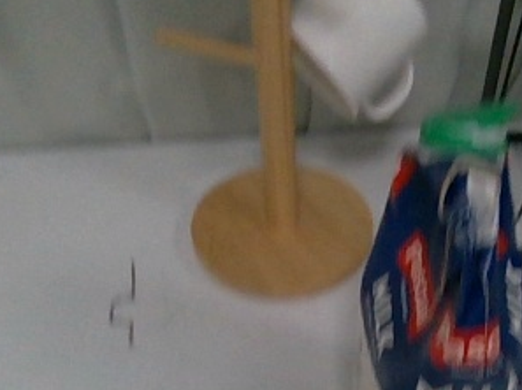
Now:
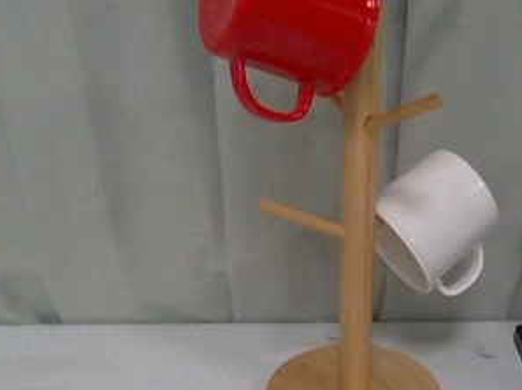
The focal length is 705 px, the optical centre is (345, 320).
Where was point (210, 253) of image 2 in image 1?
[114, 71]
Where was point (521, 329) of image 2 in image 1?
hidden
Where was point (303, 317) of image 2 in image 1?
[226, 133]
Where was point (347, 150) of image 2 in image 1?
out of view
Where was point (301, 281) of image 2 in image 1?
[220, 97]
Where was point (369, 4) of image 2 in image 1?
out of view
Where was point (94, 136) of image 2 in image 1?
out of view
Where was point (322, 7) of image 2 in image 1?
out of view
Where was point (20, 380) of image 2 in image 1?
out of view
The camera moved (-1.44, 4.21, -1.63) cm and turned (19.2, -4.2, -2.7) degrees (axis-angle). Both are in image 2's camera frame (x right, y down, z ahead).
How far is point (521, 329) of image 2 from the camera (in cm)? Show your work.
In image 1: hidden, so can't triangulate
Estimated depth ≈ 57.0 cm
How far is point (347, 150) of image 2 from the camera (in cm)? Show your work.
In image 1: out of view, so can't triangulate
Estimated depth ≈ 39.2 cm
